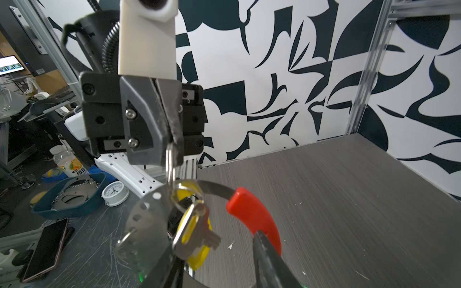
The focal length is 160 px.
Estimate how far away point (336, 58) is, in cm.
58.9
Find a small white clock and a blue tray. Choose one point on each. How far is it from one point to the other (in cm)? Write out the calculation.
Small white clock: at (115, 194), depth ≈ 60.6 cm
Blue tray: at (53, 212), depth ≈ 58.1 cm
Gap across the image ≈ 21.5 cm
Depth gap = 60.6 − 58.1 = 2.5 cm
Straight-line distance = √(gap across the image² + depth gap²) = √(21.5² + 2.5²) = 21.6 cm
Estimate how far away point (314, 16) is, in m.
0.514
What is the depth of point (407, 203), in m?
0.444
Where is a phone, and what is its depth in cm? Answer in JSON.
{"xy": [46, 249], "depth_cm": 50.1}
